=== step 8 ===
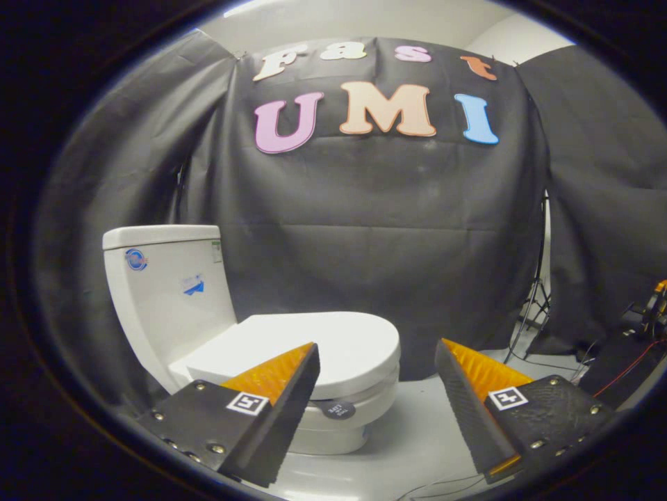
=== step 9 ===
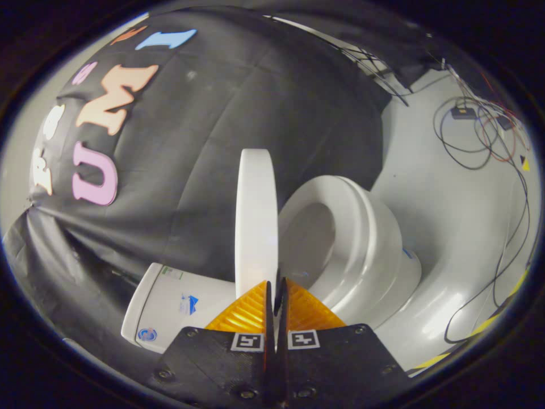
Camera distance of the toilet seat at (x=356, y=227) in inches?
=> 9.0
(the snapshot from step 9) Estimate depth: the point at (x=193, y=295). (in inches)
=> 16.7
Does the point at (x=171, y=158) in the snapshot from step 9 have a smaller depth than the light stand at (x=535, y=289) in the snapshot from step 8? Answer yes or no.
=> yes
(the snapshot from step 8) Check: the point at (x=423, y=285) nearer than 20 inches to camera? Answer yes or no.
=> no
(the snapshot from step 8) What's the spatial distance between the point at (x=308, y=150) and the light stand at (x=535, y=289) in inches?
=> 47.5
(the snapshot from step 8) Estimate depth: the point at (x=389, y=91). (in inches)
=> 28.0
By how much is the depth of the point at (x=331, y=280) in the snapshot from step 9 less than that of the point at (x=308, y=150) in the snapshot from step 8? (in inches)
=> 23.1
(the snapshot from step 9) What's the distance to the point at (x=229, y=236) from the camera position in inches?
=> 30.2
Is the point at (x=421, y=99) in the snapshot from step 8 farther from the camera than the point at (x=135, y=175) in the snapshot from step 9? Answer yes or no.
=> yes
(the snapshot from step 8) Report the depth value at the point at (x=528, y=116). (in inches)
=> 24.5
